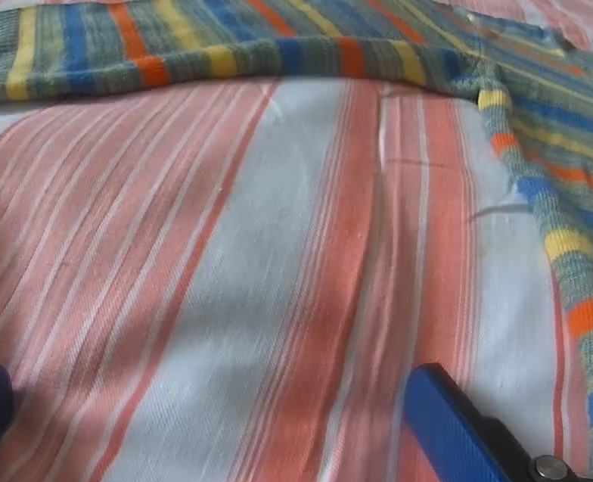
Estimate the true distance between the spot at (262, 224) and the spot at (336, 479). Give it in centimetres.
7.0
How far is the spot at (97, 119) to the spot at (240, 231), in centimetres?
7.3
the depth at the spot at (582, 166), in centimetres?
18.0
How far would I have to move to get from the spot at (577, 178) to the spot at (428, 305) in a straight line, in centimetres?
11.0
